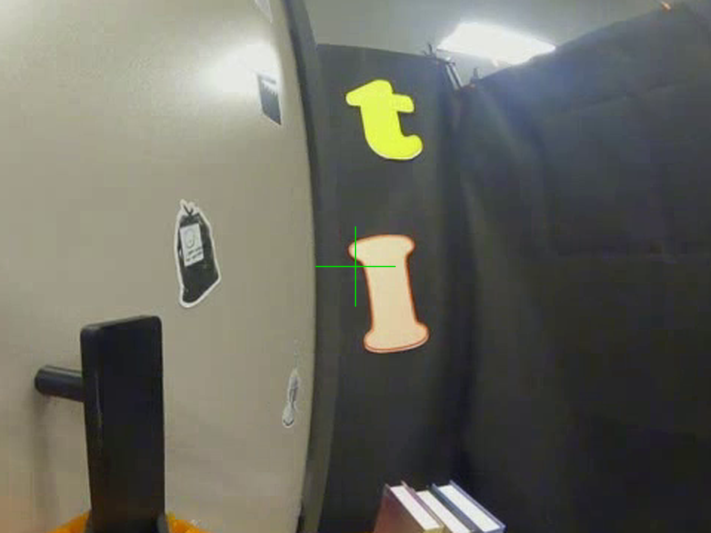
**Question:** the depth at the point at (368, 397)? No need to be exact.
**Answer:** roughly 336 millimeters

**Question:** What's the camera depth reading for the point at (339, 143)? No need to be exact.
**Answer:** roughly 351 millimeters

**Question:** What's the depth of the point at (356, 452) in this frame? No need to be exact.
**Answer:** roughly 327 millimeters

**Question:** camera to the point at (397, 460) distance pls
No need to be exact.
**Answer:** roughly 336 millimeters

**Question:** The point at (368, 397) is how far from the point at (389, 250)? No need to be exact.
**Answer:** roughly 118 millimeters

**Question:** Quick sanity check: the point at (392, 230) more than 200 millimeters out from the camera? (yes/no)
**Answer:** yes

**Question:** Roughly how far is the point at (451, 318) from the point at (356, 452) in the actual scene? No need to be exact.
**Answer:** roughly 129 millimeters

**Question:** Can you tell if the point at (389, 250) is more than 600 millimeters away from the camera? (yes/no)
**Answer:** no

